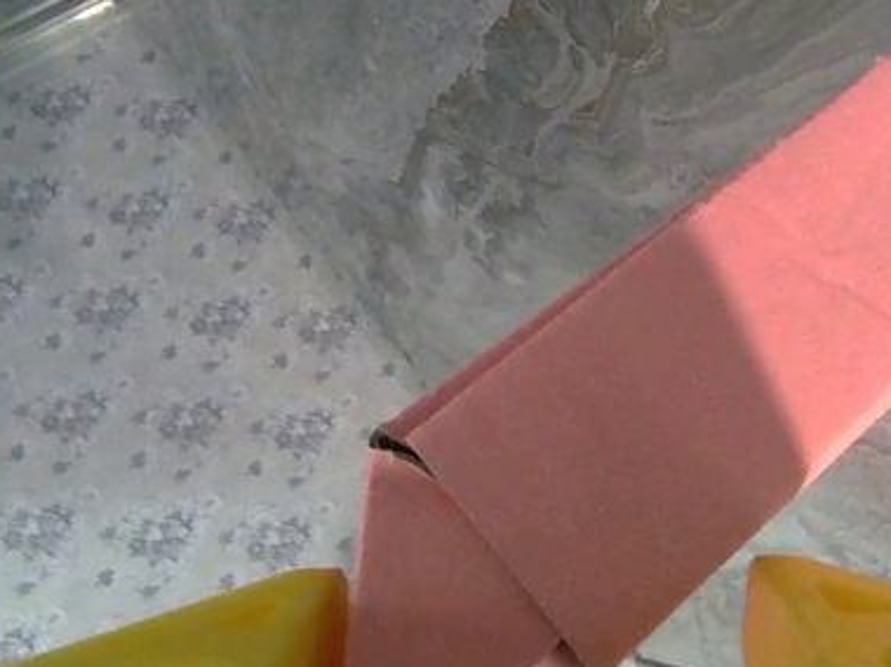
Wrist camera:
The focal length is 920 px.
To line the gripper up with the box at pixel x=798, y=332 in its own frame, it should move 1.0 in to the right and 1.0 in up.
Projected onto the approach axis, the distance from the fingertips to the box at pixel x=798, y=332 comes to 0.5 in.
